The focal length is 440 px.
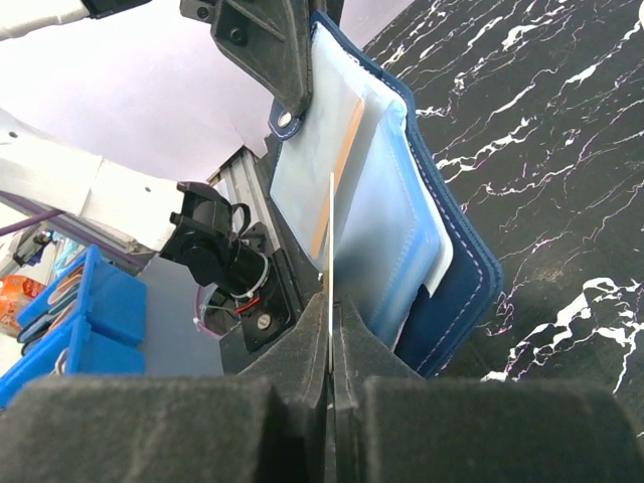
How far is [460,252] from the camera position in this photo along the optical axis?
0.367 feet

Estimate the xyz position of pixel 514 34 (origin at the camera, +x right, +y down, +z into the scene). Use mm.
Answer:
(231, -248, 514)

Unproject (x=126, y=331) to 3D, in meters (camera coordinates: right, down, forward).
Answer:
(-0.290, 0.134, 0.655)

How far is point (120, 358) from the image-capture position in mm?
612

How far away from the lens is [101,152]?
2.419 ft

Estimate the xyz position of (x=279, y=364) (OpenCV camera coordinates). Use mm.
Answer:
(-8, 24, 84)

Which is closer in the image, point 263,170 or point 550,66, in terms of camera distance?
point 550,66

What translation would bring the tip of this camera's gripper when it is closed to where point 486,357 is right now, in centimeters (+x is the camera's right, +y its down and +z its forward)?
(13.2, 7.2, 18.8)

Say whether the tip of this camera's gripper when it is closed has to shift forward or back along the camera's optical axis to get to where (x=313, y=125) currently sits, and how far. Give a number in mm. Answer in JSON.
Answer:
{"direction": "forward", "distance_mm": 43}

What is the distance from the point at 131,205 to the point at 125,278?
33.6cm

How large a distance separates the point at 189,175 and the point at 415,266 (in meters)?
0.745

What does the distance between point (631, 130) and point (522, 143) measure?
91 mm

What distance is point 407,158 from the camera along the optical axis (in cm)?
13.3

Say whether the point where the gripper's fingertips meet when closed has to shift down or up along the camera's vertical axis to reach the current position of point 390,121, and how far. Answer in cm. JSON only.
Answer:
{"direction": "up", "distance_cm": 5.9}

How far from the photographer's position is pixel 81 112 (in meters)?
0.690

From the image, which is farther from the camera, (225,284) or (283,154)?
(225,284)

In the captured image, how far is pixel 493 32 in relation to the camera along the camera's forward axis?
0.541 m

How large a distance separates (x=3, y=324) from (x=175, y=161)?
0.409 m

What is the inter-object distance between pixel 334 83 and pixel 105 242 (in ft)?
2.242

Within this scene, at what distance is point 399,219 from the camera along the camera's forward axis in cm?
13.5

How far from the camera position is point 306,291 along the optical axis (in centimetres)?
51.1

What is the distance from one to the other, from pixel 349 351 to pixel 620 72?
446mm

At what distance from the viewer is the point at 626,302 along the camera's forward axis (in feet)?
0.970

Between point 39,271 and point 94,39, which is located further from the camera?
point 39,271

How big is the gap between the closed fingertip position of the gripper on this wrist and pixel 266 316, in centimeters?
38.1

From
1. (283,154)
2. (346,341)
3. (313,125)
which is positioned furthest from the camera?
(283,154)

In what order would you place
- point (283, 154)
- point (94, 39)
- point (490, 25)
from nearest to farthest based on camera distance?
1. point (283, 154)
2. point (490, 25)
3. point (94, 39)
